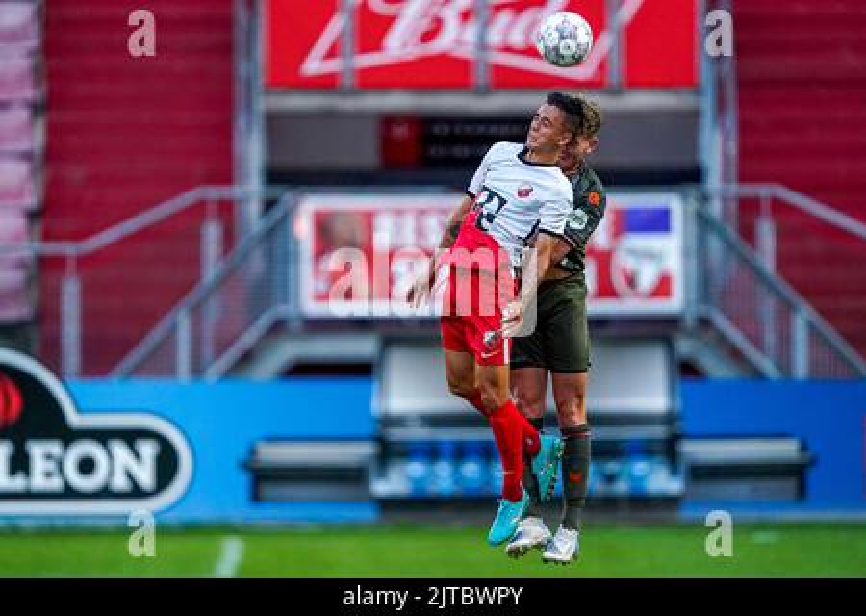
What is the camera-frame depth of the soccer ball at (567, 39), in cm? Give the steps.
Edges: (535, 39), (593, 39)
Real span across the view ≈ 25.7 cm
Span in the image = 593 - 535 = 58 px
Focal length ≈ 2430 px
Depth = focal length * real span / span in the image = 2430 * 25.7 / 58 = 1076.7 cm
